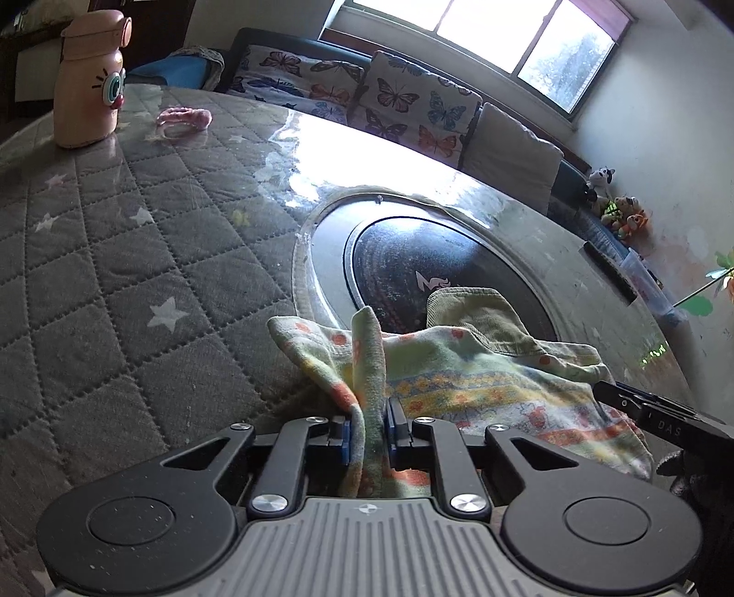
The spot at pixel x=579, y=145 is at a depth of 2131 millimeters.
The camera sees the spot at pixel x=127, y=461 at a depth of 113 millimeters.
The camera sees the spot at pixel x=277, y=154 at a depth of 334 millimeters.
